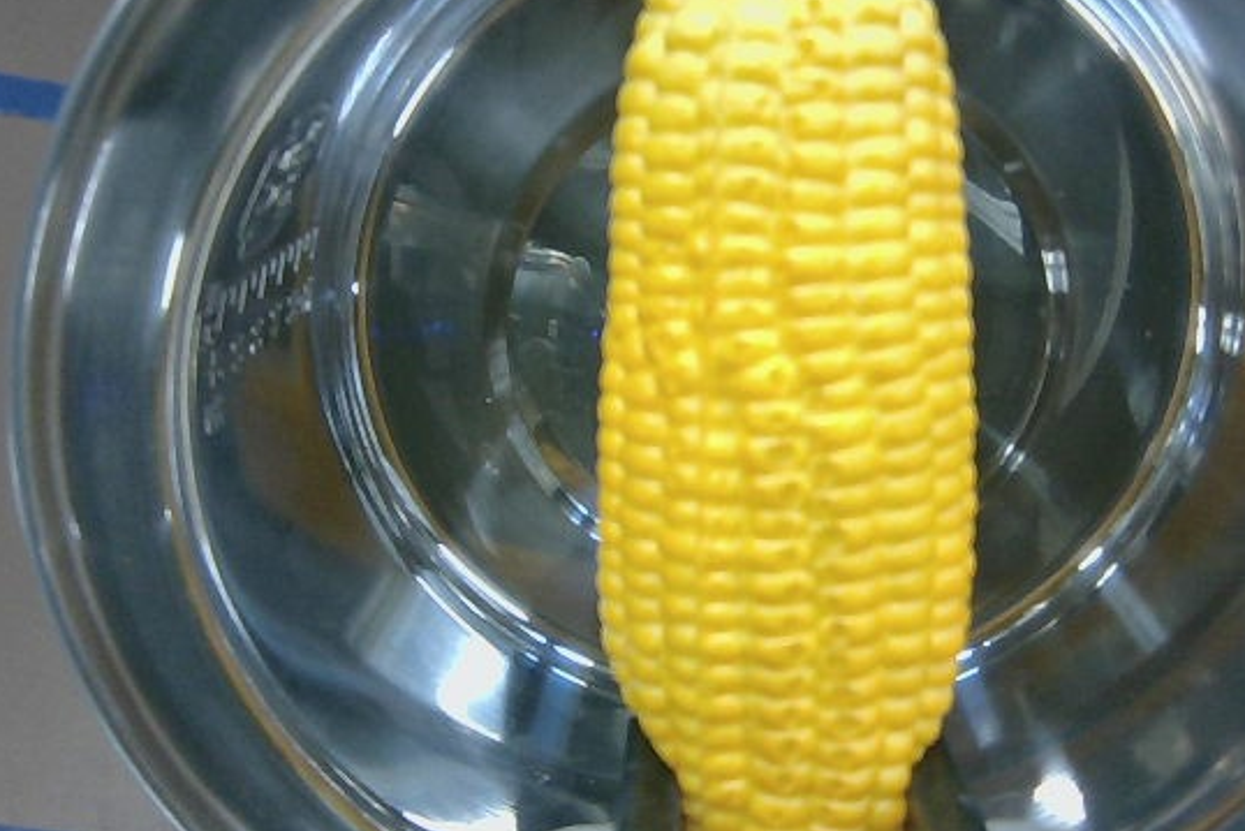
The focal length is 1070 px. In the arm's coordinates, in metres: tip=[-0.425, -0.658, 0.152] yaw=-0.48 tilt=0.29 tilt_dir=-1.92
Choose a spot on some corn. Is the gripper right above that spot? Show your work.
Corn: at (790, 420)
Spot straight below the gripper: (778, 779)
Error right in the picture ≈ -0.002 m
Error up in the picture ≈ 0.068 m
Picture right, in the arm's axes = (cos(yaw), sin(yaw)) = (cos(-0.48), sin(-0.48)) = (0.887, -0.462)
Picture up, in the arm's axes = (-sin(yaw), cos(yaw)) = (0.462, 0.887)
Move = error right × picture right + error up × picture up = -0.002 × (0.887, -0.462) + 0.068 × (0.462, 0.887) = (0.030, 0.061) m
Goal = tip + move = (-0.425, -0.658) + (0.030, 0.061) = (-0.395, -0.597) m
Length of the move = √(0.030² + 0.061²) = 0.068 m
Lined up (within 0.02 m)? 0.068 ≥ 0.02, so no
